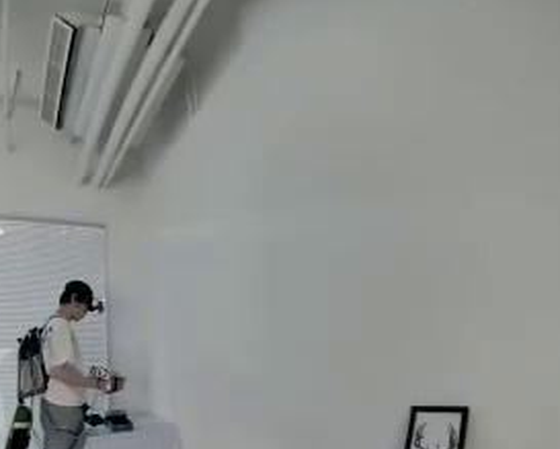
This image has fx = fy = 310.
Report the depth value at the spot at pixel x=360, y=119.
115.1 cm.

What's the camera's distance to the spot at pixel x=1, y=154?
195.5 cm.

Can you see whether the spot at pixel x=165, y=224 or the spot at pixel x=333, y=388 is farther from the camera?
The spot at pixel x=165, y=224.

